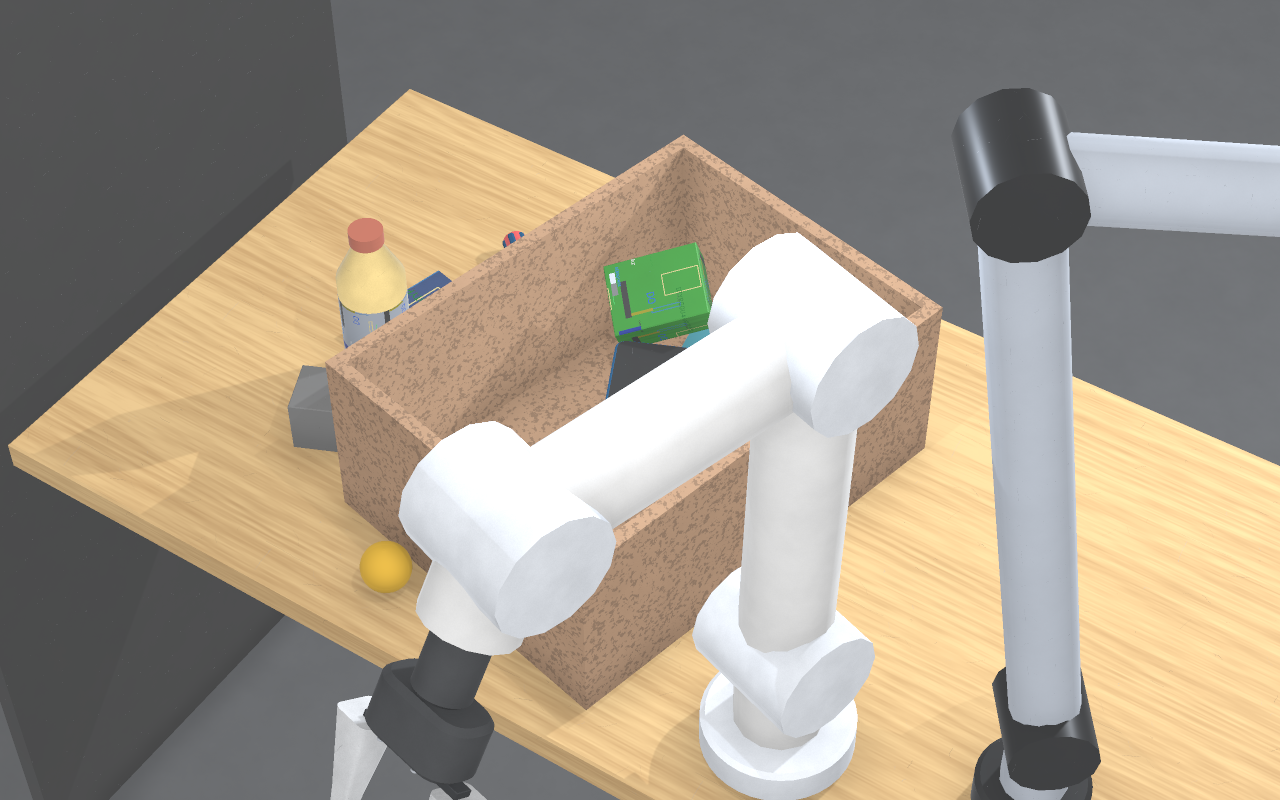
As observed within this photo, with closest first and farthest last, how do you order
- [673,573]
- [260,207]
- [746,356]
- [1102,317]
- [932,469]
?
1. [746,356]
2. [673,573]
3. [932,469]
4. [260,207]
5. [1102,317]

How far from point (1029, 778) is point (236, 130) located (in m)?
1.071

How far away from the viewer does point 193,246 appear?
2.352 metres

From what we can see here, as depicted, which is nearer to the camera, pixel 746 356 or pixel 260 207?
pixel 746 356

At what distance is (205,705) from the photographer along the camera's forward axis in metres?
2.738

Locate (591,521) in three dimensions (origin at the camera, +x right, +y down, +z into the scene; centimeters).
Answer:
(-2.9, 7.3, 141.7)

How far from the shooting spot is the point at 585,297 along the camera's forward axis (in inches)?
81.73

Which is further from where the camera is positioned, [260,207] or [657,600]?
[260,207]

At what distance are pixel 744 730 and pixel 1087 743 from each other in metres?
0.264

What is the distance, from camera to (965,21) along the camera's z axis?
142.34 inches

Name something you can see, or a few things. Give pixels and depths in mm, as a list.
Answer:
- ball (385, 566): 1906 mm

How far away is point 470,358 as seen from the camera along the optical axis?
200.0 cm

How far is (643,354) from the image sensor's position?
78.26 inches

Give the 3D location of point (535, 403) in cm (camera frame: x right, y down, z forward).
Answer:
(-9.2, 0.3, 207.8)

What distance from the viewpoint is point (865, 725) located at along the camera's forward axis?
1845 millimetres

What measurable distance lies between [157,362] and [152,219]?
0.214 meters

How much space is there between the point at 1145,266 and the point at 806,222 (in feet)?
4.485

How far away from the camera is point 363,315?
6.612 feet
